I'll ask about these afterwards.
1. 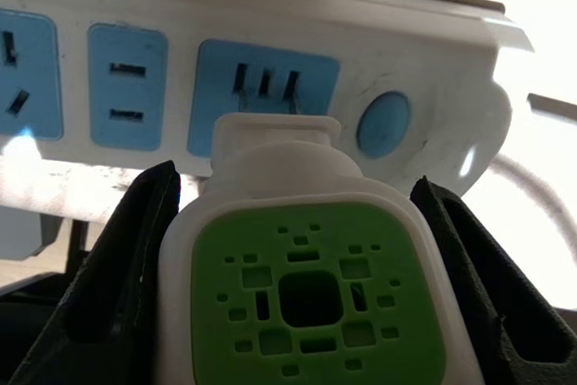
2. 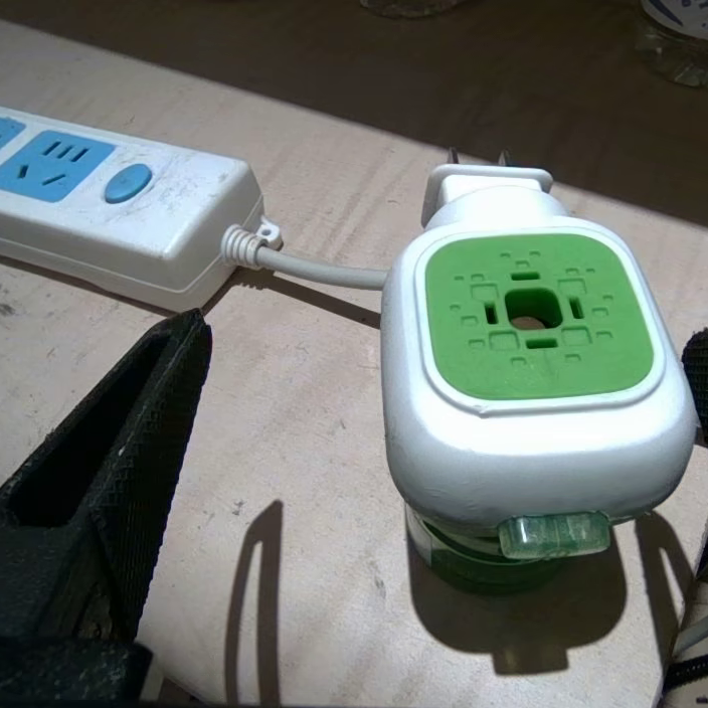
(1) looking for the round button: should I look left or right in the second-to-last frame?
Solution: right
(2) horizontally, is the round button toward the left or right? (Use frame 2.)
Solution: left
